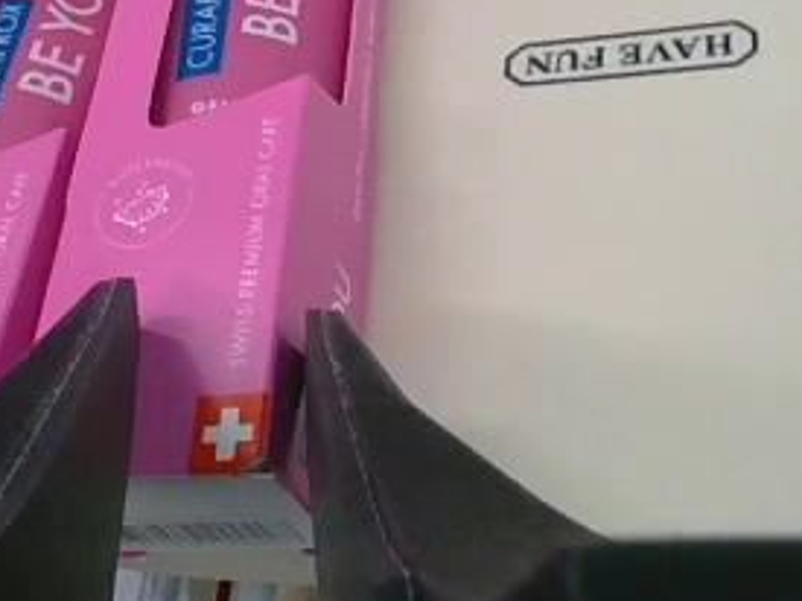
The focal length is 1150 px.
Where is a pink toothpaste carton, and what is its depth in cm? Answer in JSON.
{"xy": [220, 191], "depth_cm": 16.2}
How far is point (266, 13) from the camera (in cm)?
18.9
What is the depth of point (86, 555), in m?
0.117
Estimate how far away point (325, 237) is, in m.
0.166
